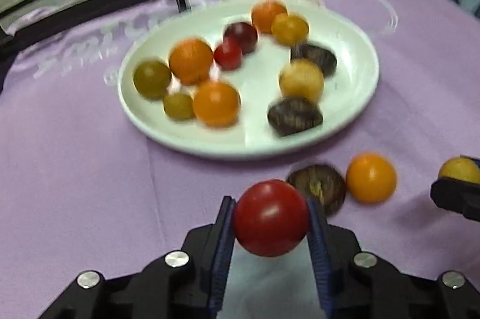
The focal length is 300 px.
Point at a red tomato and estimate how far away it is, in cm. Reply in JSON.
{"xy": [271, 218], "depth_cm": 10.1}
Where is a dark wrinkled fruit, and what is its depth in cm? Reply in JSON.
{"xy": [317, 187], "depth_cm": 19.2}
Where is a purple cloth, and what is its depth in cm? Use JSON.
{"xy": [439, 93], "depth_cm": 27.0}
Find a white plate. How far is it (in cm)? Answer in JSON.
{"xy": [347, 35], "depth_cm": 31.6}
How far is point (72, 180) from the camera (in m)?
0.216
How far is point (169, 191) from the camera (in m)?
0.211
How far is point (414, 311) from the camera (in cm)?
6.3
